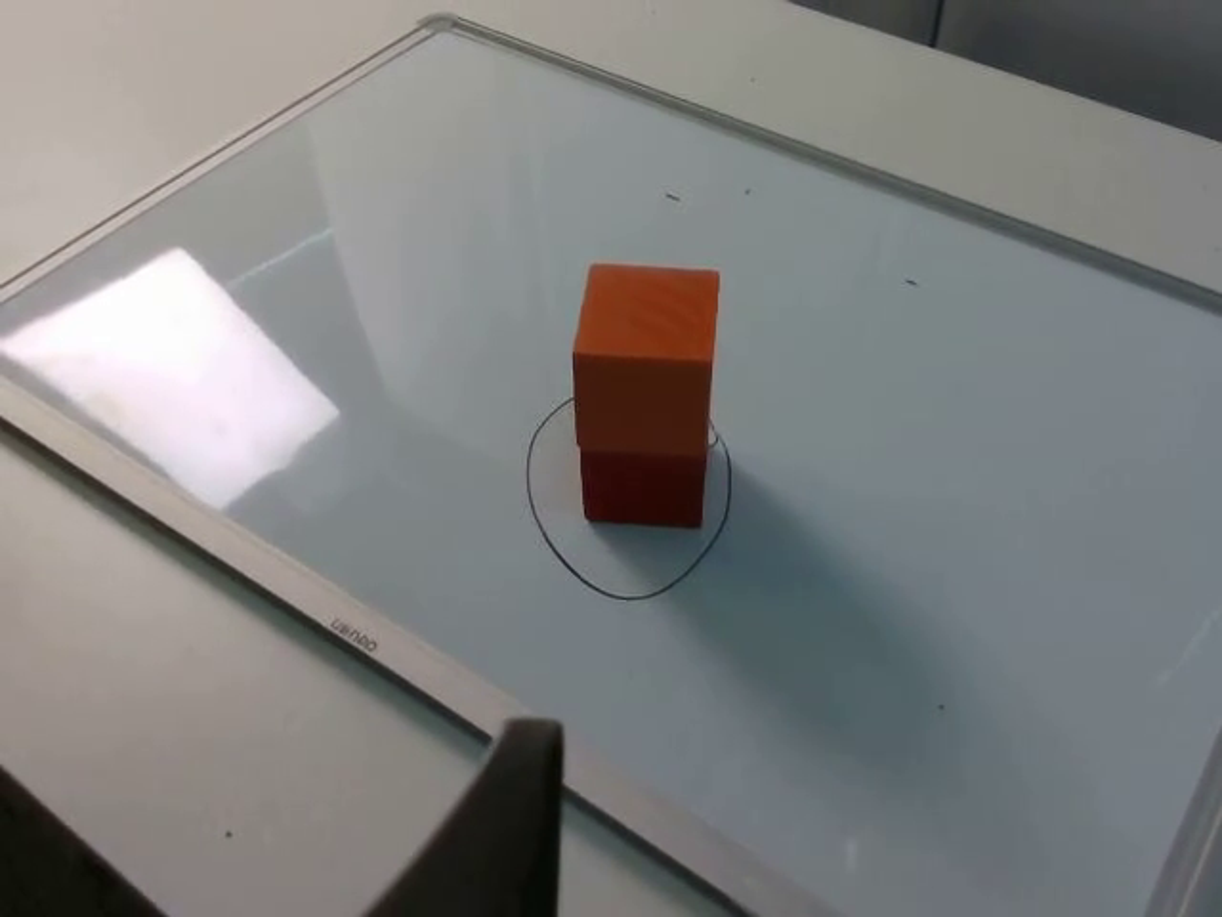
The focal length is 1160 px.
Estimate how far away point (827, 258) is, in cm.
59.2
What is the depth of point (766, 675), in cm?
43.0
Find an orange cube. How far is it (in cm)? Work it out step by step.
Position in the image: (648, 362)
Edges: (636, 450), (650, 268)
Apparent size = sqrt((650 - 636)**2 + (450 - 268)**2) = 183 px
Actual size ~ 6.7 cm
Distance = focal length * actual size / apparent size = 1160 * 6.7 / 183 = 42.5 cm
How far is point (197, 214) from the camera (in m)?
0.622
